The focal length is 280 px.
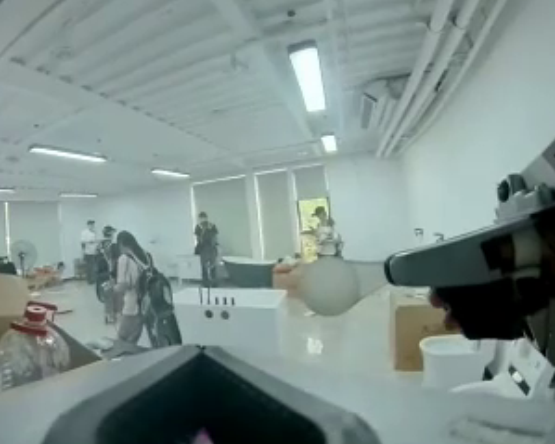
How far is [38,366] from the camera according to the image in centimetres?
54.9

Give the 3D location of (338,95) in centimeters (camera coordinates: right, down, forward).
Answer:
(71.4, -136.0, 298.7)

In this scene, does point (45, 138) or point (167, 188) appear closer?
point (45, 138)

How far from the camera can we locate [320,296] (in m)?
0.222

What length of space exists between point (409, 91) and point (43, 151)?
3.961 metres

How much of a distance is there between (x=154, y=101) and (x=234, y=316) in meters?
2.497

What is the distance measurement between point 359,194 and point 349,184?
8.42 inches

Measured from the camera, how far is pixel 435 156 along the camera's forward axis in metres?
3.437

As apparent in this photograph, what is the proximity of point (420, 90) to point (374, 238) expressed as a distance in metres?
2.637

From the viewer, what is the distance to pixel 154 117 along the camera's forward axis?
117.87 inches

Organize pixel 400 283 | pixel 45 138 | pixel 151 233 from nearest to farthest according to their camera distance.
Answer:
1. pixel 400 283
2. pixel 45 138
3. pixel 151 233

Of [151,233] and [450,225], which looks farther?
[151,233]

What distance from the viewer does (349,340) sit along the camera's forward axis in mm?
3170

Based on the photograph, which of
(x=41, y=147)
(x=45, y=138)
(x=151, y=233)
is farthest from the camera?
(x=151, y=233)

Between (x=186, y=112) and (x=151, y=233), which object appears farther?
(x=151, y=233)

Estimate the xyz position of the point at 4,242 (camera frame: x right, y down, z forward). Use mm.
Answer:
(-5049, 469, 3667)

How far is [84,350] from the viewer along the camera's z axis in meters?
0.816

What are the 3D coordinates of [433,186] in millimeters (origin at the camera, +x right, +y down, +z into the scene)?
(2072, -439, 3676)

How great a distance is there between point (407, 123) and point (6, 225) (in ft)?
21.997

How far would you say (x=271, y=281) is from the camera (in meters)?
4.785

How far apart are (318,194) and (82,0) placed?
163.64 inches

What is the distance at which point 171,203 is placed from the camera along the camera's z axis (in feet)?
14.886

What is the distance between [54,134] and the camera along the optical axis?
2.709 meters
